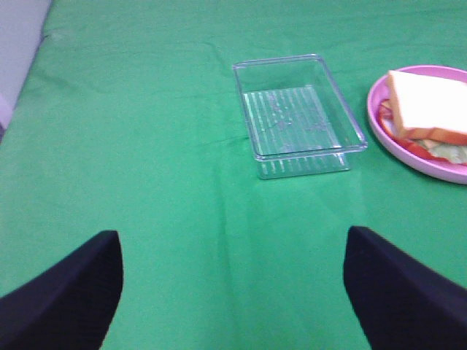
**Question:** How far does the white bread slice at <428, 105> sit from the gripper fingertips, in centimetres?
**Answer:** 42.1 centimetres

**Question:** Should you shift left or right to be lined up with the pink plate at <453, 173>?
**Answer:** right

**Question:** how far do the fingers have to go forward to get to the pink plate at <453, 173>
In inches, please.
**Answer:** 11.0 inches

